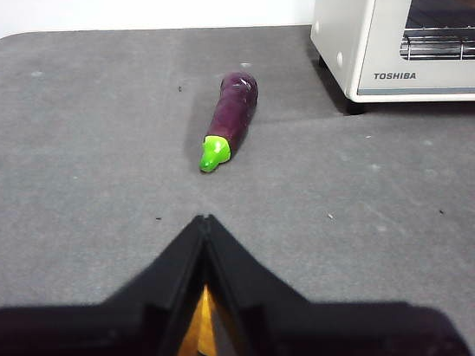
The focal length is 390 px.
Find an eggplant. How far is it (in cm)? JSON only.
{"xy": [231, 116], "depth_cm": 38.7}
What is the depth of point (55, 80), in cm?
56.1
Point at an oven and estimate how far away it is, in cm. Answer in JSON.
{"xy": [406, 18], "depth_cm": 36.5}
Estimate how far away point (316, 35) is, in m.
0.55
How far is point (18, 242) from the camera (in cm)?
29.5
